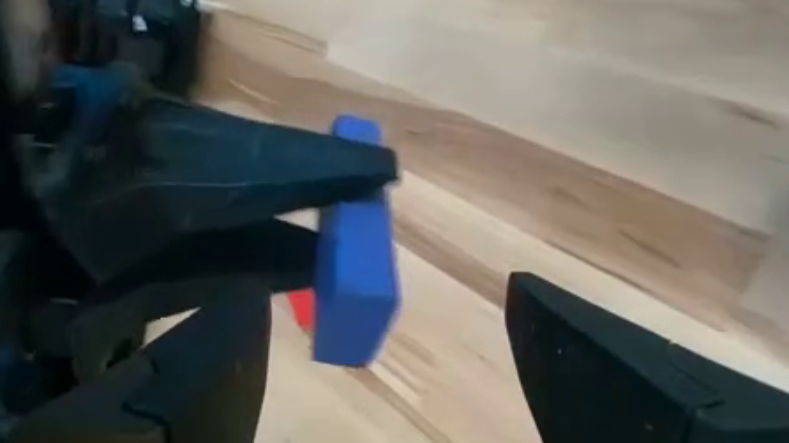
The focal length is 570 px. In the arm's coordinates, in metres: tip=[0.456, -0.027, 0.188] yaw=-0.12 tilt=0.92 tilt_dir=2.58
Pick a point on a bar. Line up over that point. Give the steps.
Bar: at (357, 262)
Spot straight below the gripper: (719, 244)
Offset right in the picture ≈ -0.017 m
Offset up in the picture ≈ 0.004 m
Picture right, in the arm's axes = (cos(yaw), sin(yaw)) = (cos(-0.12), sin(-0.12)) = (0.993, -0.120)
Picture up, in the arm's axes = (-sin(yaw), cos(yaw)) = (0.120, 0.993)
Move = offset right × picture right + offset up × picture up = -0.017 × (0.993, -0.120) + 0.004 × (0.120, 0.993) = (-0.016, 0.006) m
New position = tip + move = (0.456, -0.027) + (-0.016, 0.006) = (0.440, -0.021) m
Length of the move = √((-0.016)² + 0.006²) = 0.017 m
Lined up already (within 0.02 m)? 0.017 < 0.02, so yes
